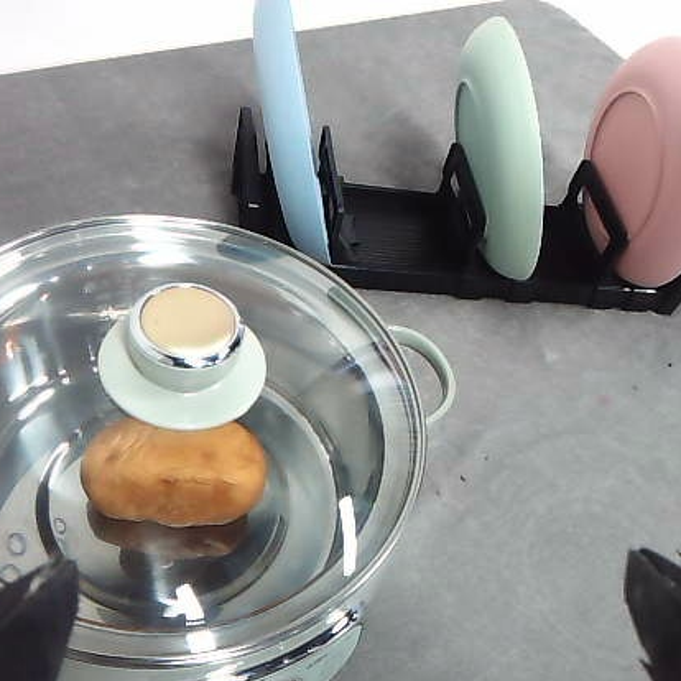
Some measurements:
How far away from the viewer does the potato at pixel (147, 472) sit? ~37.2 cm
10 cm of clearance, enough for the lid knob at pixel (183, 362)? yes
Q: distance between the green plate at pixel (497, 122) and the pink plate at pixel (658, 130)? ~14.7 cm
